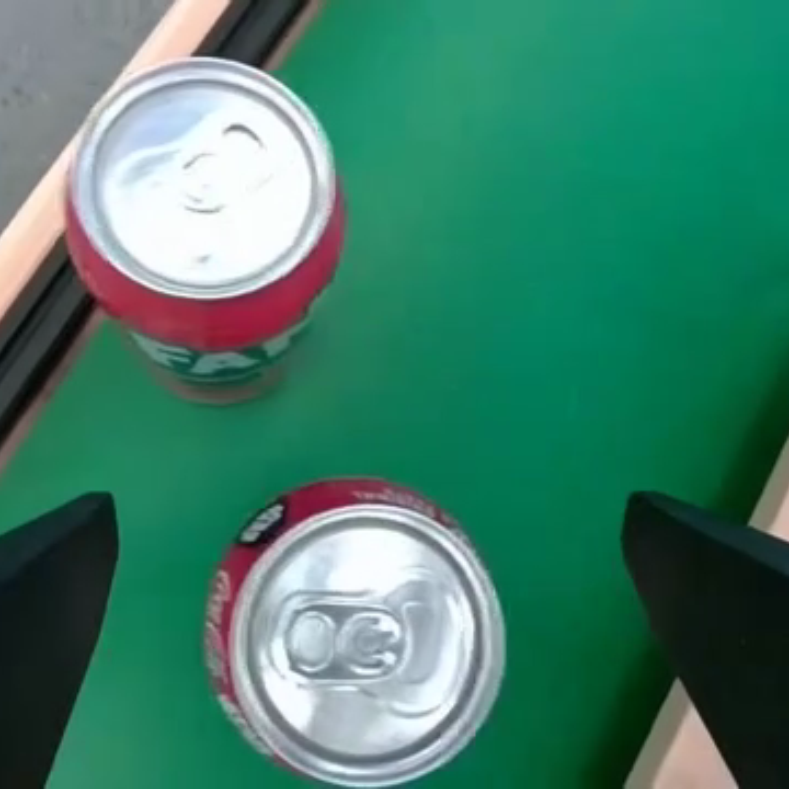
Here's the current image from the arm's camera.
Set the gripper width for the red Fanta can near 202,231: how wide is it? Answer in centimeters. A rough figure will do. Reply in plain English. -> I'd estimate 6 cm.
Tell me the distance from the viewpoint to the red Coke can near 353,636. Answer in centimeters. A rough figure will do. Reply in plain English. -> Estimated at 13 cm.
